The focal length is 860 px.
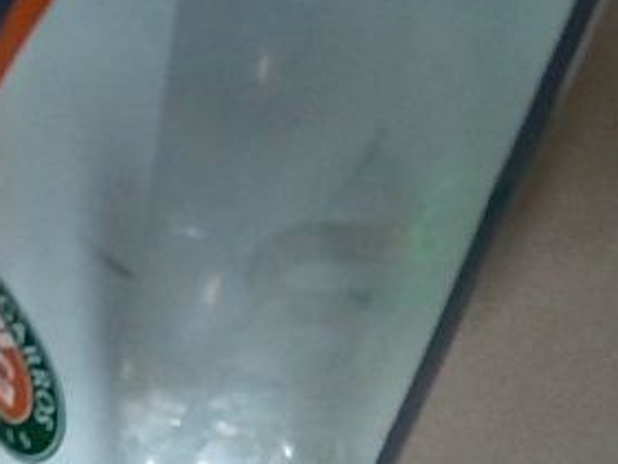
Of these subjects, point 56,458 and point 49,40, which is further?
point 56,458

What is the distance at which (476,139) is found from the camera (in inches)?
3.35

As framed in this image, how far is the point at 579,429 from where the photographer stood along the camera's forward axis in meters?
0.194

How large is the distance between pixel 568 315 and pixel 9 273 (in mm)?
117

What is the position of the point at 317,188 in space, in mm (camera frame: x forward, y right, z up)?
(82, 1, 4)

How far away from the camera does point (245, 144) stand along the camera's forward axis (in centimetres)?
7.9

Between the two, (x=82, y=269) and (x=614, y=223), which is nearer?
(x=82, y=269)

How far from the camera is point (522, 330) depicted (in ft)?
0.591

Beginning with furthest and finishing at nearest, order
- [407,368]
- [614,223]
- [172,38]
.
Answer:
[614,223] → [407,368] → [172,38]

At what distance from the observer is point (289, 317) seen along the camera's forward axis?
9.1 centimetres

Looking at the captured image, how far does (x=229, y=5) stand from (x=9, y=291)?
0.048 meters

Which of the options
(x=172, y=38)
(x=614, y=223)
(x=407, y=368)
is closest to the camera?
(x=172, y=38)

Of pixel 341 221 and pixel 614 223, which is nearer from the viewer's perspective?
pixel 341 221

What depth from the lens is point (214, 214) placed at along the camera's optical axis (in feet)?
0.272

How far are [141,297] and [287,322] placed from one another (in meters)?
0.016

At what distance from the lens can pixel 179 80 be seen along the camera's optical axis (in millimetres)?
76

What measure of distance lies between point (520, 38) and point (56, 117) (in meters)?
0.044

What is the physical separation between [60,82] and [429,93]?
3.5cm

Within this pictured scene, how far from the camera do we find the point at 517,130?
89mm

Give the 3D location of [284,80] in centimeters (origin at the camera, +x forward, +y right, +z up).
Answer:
(7.5, -0.2, 1.3)

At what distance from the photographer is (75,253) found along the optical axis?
90 mm

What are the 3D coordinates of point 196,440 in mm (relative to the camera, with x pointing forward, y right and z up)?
(101, -14, -25)

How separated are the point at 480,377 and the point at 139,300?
4.51 inches
